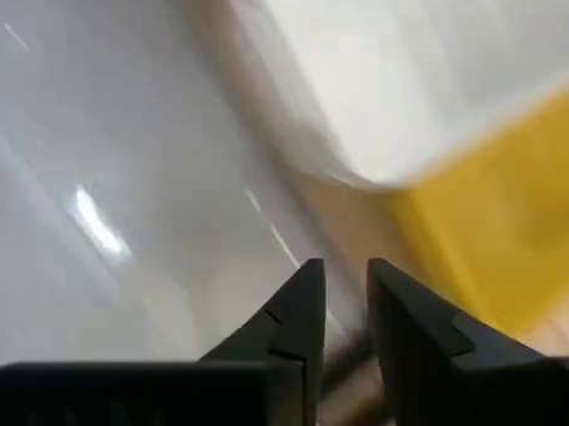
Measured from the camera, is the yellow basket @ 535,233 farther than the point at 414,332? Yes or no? yes
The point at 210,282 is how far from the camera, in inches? around 11.7 in
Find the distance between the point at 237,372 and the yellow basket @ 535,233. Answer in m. around 0.377 m
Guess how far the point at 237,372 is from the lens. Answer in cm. around 3.5 cm
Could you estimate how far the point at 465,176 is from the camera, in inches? around 12.9 in
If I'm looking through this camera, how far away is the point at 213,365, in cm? around 3.6 cm
